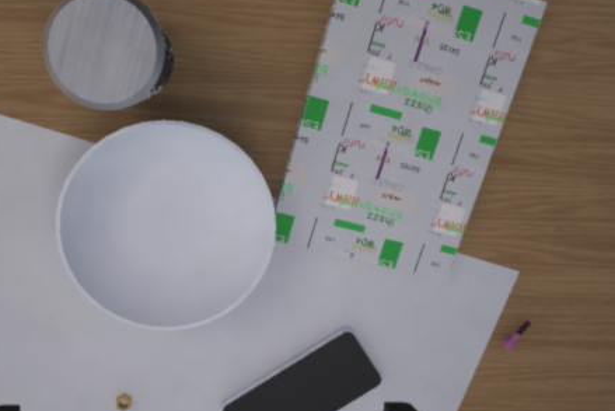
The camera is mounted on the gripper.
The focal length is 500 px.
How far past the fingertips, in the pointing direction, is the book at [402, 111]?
Around 11.3 inches to go.

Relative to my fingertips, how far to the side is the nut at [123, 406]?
3.6 inches left to line up with the nut at [123, 406].

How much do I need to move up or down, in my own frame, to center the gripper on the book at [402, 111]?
Shift 2.0 inches up to line up.

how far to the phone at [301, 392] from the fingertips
About 13.6 inches straight-line.

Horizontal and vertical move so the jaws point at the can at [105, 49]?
Go 2.4 inches left and 3.9 inches up.

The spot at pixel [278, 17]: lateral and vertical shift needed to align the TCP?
Go 1.7 inches right and 4.8 inches up.

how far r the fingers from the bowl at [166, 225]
11.1 inches from the fingertips.

